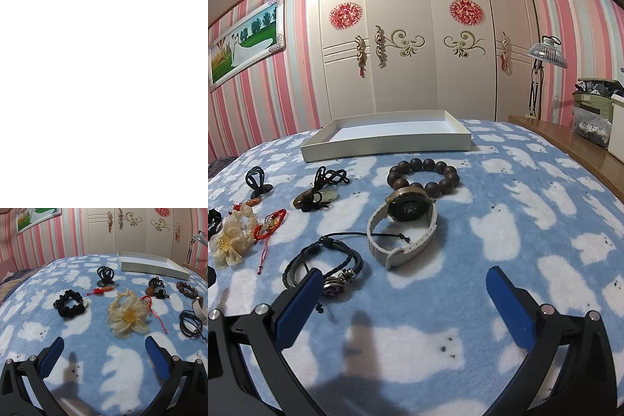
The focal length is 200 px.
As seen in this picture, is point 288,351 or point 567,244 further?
point 567,244

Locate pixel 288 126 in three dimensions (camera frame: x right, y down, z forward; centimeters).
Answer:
(-135.7, -89.0, 167.7)

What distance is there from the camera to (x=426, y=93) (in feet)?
3.661

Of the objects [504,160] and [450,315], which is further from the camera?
[504,160]

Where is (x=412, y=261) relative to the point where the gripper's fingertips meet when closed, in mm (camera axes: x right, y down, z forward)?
(4, 7, 34)

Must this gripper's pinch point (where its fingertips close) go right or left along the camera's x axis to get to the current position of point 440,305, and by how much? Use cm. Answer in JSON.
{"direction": "right", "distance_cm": 2.6}

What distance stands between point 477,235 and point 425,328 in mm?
103

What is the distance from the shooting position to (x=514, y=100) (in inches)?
43.67

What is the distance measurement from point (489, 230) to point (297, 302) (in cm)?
17.6

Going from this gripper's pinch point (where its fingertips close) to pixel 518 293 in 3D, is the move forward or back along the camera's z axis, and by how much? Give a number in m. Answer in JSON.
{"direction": "back", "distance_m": 0.050}

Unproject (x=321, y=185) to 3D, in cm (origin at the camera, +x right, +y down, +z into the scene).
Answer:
(-13.3, -3.2, 25.6)

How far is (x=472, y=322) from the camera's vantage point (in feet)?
0.382

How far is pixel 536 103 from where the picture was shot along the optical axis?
3.128 feet

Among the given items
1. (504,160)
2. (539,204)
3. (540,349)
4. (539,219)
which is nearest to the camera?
(540,349)

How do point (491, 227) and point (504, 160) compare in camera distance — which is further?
point (504, 160)

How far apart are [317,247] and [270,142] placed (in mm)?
629

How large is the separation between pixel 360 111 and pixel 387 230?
3.998ft

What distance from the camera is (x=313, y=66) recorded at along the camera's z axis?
92.5 centimetres

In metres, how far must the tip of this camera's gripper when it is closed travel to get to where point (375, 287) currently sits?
0.036

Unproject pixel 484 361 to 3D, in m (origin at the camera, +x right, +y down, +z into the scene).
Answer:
(0.046, 0.097, 0.092)

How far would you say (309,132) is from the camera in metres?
0.555

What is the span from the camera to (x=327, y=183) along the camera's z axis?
0.265 m

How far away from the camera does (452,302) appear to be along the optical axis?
131mm

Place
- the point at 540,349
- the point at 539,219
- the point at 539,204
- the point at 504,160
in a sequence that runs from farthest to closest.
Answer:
the point at 504,160, the point at 539,204, the point at 539,219, the point at 540,349

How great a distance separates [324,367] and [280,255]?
4.80 inches

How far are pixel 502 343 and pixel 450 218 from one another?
0.440 feet

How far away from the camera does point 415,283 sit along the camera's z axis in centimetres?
14.5
